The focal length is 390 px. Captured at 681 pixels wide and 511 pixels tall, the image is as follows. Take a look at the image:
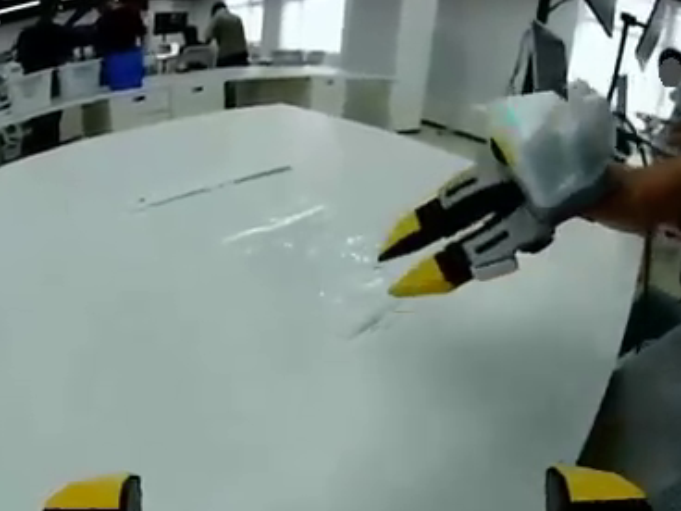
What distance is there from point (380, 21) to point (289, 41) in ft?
6.641

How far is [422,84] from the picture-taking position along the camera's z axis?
4553 millimetres

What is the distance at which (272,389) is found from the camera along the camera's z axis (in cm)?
26.9

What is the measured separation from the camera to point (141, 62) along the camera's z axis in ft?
6.576

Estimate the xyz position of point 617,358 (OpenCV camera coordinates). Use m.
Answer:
(0.292, 0.099, 0.328)

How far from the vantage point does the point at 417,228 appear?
310mm

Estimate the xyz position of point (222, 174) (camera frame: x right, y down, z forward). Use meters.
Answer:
(-0.202, -0.143, 0.653)

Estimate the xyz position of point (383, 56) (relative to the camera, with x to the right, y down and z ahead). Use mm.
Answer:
(511, -2381, 4239)

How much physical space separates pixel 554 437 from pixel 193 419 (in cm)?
26.6

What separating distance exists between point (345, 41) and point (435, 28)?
3.960 feet

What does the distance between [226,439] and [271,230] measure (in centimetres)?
29.5

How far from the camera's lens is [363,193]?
2.035 feet

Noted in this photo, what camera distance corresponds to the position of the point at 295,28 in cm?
545.6

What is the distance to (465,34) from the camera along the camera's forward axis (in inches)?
168.57

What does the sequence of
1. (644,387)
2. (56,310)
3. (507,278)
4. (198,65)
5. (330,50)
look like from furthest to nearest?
1. (330,50)
2. (198,65)
3. (507,278)
4. (56,310)
5. (644,387)

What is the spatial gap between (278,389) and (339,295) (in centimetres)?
13.0

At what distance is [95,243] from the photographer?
42.7 centimetres

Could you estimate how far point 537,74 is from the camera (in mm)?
785

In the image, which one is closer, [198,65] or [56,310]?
[56,310]

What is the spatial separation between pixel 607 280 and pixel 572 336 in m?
0.191

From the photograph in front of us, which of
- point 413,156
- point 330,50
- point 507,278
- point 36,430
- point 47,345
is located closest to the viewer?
point 36,430

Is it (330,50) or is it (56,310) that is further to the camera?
(330,50)

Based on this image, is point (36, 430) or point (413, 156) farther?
point (413, 156)
